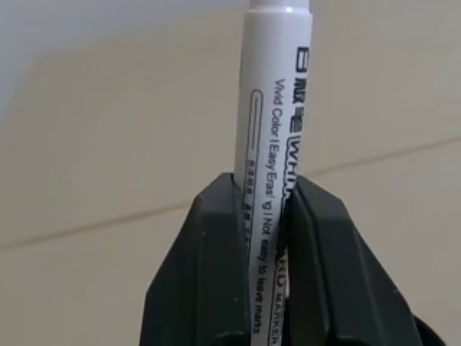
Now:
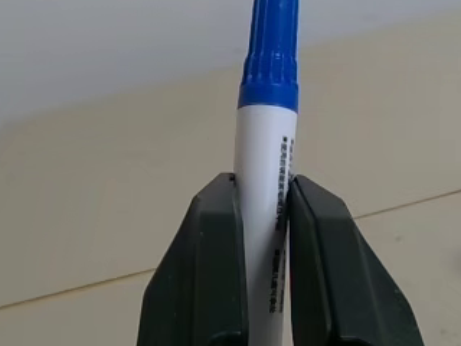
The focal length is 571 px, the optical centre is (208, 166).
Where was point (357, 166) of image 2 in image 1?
[398, 100]
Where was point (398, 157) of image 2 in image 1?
[440, 91]
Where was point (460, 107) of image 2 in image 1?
out of view
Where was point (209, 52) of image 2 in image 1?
out of view
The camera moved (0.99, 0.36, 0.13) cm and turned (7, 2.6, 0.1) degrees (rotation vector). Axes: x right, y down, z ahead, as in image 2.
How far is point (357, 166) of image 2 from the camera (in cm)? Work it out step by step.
Match in image 1: (398, 100)
Lens distortion: small
Without the rotation = (398, 100) rotated by (-7, -2.6, -0.1) degrees = (368, 170)
Disparity in x = 368 - 357 = 11 px
Pixels from centre = 368 - 208 = 160 px
Depth = (focal length * move right - pixels from centre * move ahead) / disparity = (571 * 0.99 - 160 * 0.13) / 11 = (565.29 - 20.8) / 11 = 544.49 / 11 = 49.5 cm
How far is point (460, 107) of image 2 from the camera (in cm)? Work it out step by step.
Match in image 1: out of view, so can't triangulate
Depth ~ 54.1 cm
